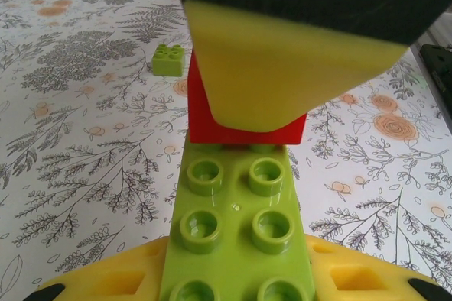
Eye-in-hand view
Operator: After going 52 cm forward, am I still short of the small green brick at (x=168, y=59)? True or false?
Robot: false
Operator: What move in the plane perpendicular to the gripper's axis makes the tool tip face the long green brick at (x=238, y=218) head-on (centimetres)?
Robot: Slide 0.0 cm to the right and 2.4 cm up.
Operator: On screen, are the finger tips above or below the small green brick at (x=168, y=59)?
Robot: In the image, the finger tips are below the small green brick at (x=168, y=59).
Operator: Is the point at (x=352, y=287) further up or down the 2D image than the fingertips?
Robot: In the 2D image, the point at (x=352, y=287) appears further down.
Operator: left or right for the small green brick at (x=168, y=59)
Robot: Easy: left.
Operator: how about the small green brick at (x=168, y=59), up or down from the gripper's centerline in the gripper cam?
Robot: Up, toward the small green brick at (x=168, y=59).
